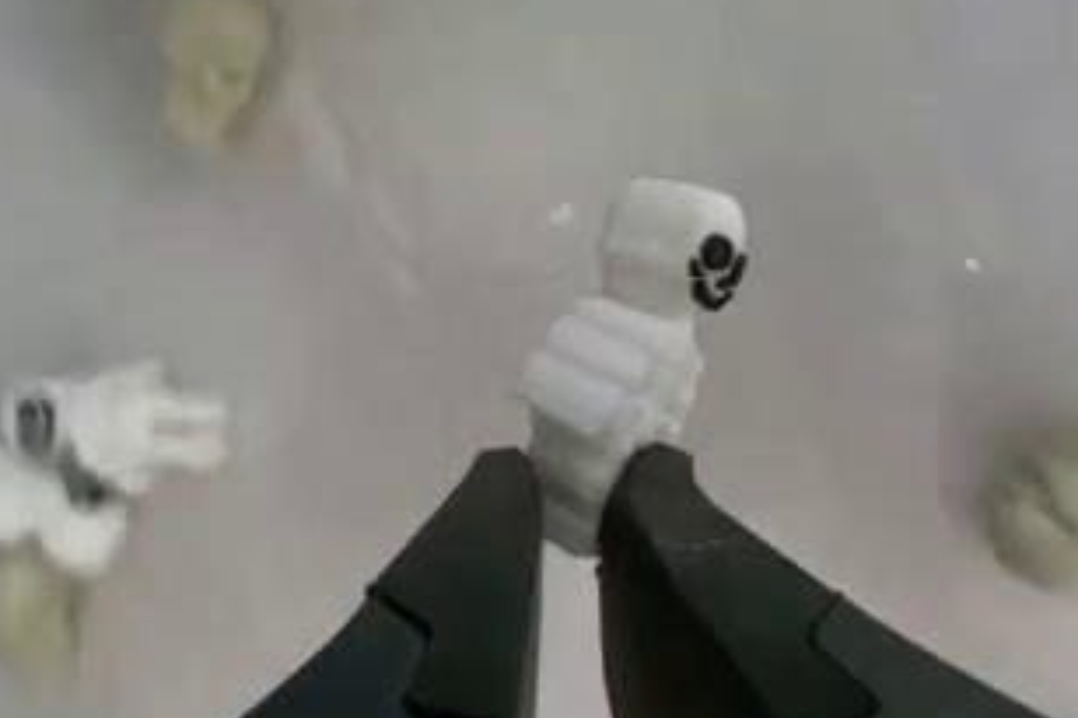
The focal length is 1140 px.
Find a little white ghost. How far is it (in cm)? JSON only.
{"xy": [610, 376], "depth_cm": 11.1}
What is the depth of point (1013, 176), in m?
0.155
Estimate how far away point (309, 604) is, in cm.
18.2
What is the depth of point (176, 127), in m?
0.174
